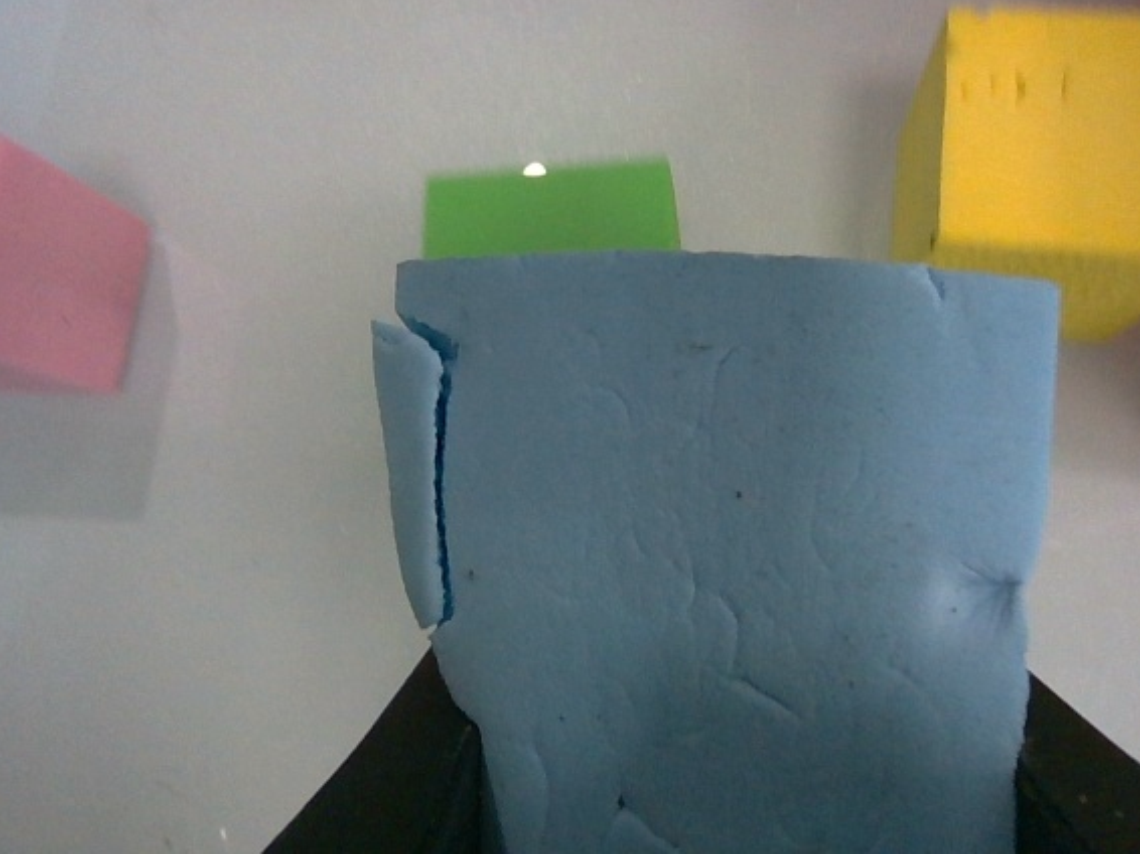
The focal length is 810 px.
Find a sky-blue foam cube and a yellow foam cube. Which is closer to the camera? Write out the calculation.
Sky-blue foam cube: at (732, 532), depth ≈ 6.7 cm
Yellow foam cube: at (1064, 160), depth ≈ 18.0 cm
Comparison: 6.7 < 18.0
Closer to the camera: sky-blue foam cube
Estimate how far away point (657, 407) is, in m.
0.07
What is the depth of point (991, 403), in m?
0.07
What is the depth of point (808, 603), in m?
0.07
